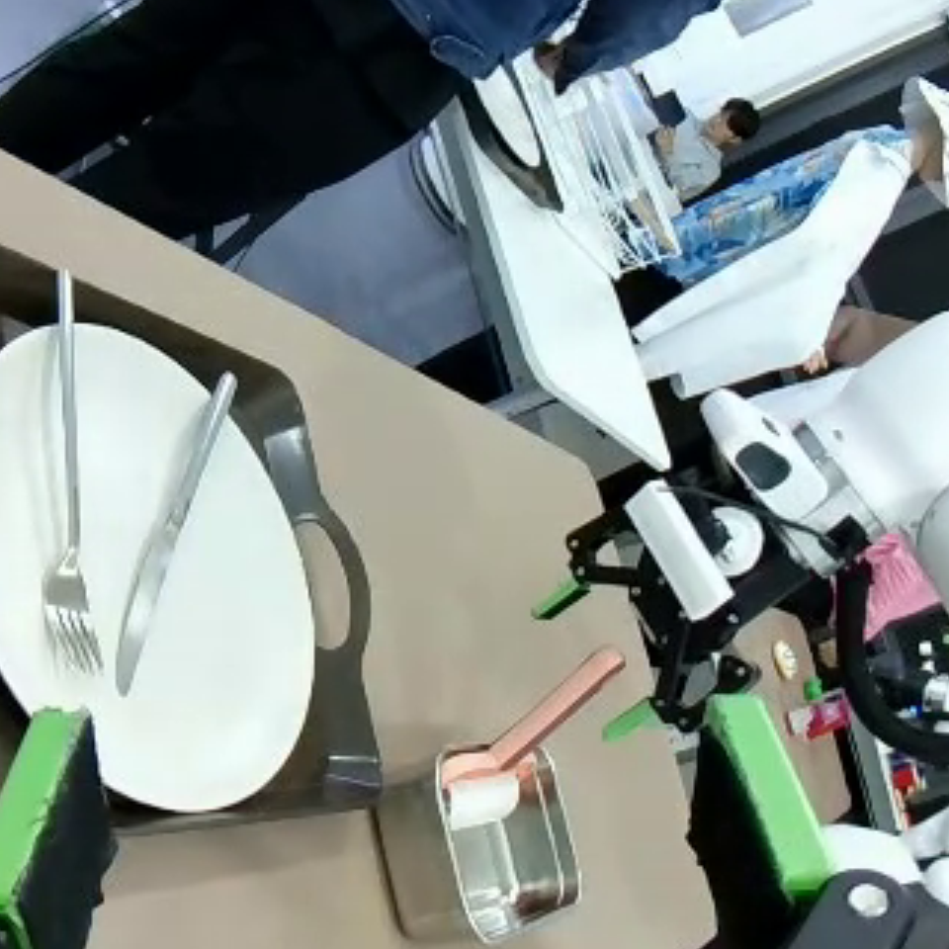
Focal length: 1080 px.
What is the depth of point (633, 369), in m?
1.818
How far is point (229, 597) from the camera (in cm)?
58.3
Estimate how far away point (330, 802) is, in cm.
58.0
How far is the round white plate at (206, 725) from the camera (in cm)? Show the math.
Physical size ~ 25.0 cm
Edges: (24, 339), (238, 799)
Apparent size = sqrt((238 - 24)**2 + (799 - 339)**2) = 507 px
Distance = focal length * physical size / apparent size = 1080 * 25.0 / 507 = 53.3 cm
